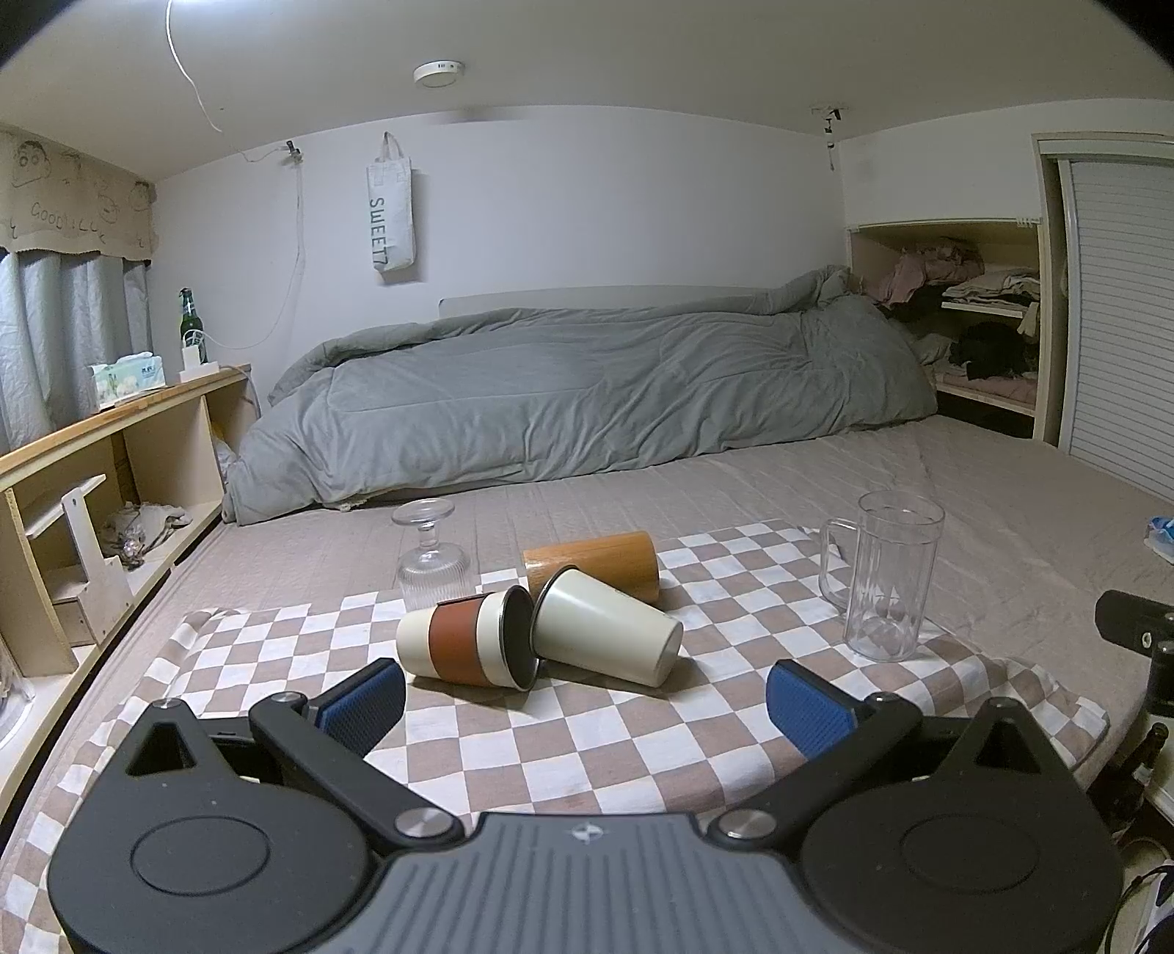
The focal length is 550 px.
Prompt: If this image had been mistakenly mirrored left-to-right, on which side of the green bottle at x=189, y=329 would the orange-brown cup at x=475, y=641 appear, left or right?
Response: left

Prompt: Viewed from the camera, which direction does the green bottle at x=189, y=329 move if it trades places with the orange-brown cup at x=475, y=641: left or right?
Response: right

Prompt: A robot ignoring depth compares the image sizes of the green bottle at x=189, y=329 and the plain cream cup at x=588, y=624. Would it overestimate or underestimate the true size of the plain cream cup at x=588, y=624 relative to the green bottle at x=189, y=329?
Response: overestimate

